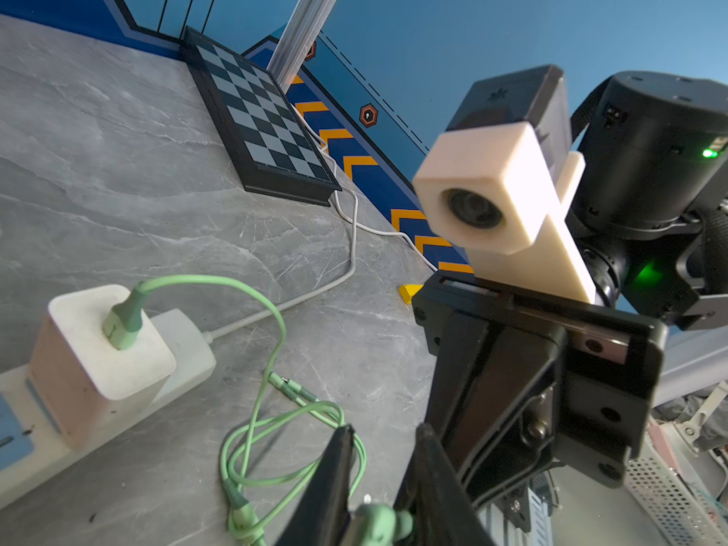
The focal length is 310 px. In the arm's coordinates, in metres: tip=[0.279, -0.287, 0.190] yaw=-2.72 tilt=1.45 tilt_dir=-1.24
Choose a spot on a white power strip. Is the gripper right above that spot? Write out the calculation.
White power strip: at (38, 467)
Going straight down, the gripper lands: below the picture
Error right in the picture ≈ -0.089 m
Error up in the picture ≈ 0.017 m
Picture right, in the arm's axes = (cos(yaw), sin(yaw)) = (cos(-2.72), sin(-2.72)) = (-0.912, -0.409)
Picture up, in the arm's axes = (-sin(yaw), cos(yaw)) = (0.409, -0.912)
Move = error right × picture right + error up × picture up = -0.089 × (-0.912, -0.409) + 0.017 × (0.409, -0.912) = (0.088, 0.021) m
Target = tip + move = (0.279, -0.287) + (0.088, 0.021) = (0.367, -0.266) m
Length of the move = √(0.088² + 0.021²) = 0.090 m
Lined up (within 0.02 m)? 0.090 ≥ 0.02, so no
